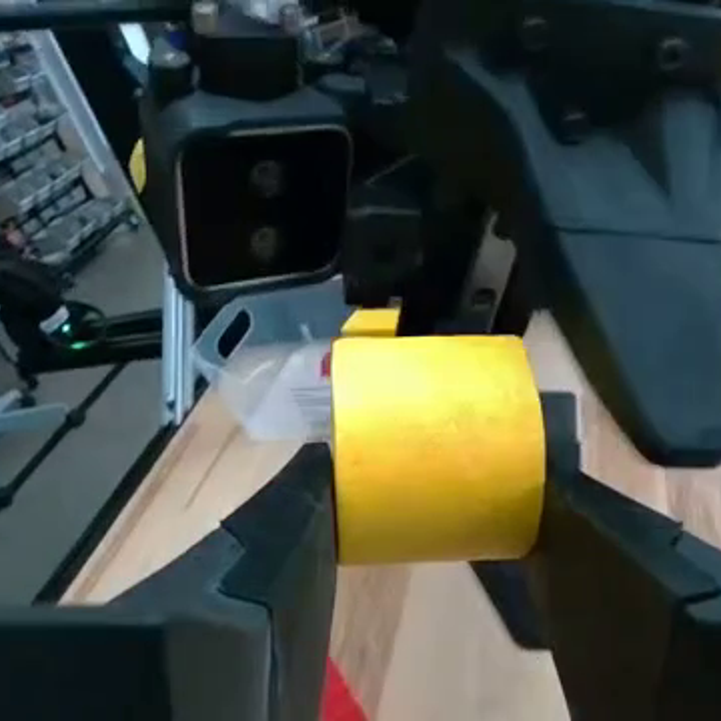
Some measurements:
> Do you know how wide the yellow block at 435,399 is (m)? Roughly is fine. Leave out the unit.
0.03
